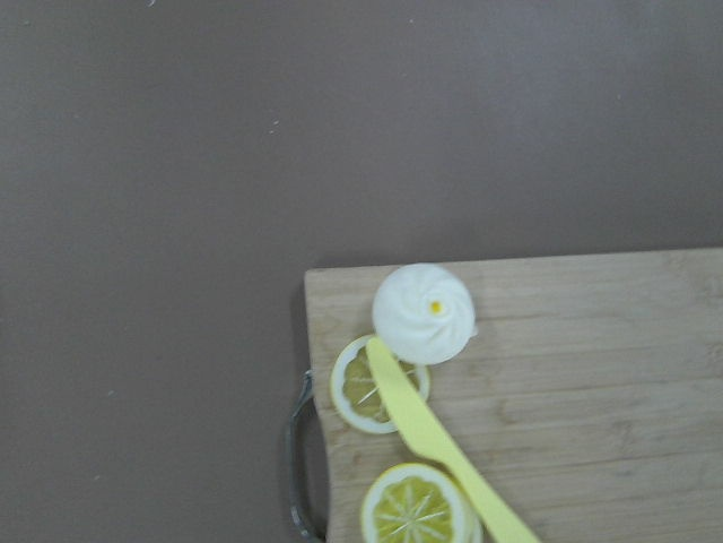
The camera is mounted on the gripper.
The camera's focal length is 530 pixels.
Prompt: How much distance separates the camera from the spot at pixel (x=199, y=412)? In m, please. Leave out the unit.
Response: 0.311

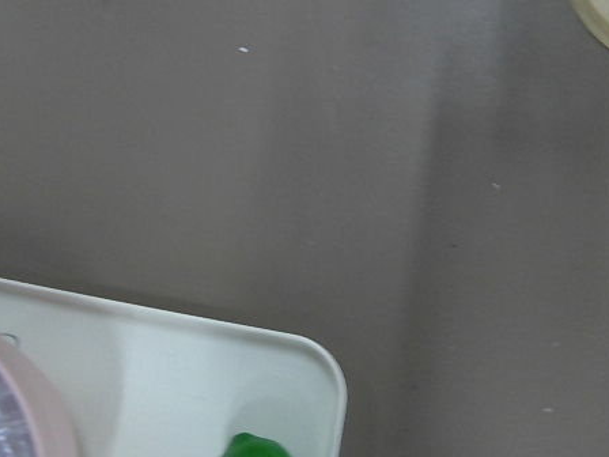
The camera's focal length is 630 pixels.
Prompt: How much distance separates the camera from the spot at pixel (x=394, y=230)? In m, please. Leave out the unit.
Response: 0.382

